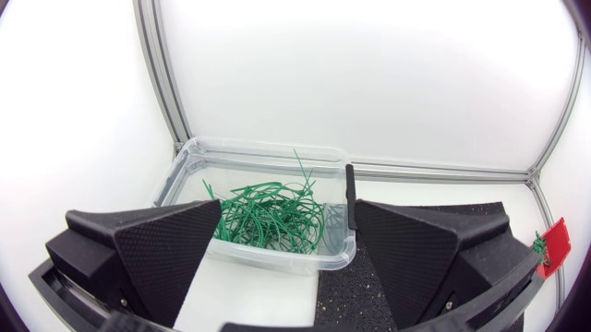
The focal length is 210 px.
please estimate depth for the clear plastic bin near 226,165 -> Looks like 0.385 m.
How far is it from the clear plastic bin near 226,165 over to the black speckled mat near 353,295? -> approx 0.338 m
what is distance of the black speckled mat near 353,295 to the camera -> I'd estimate 0.291 m.
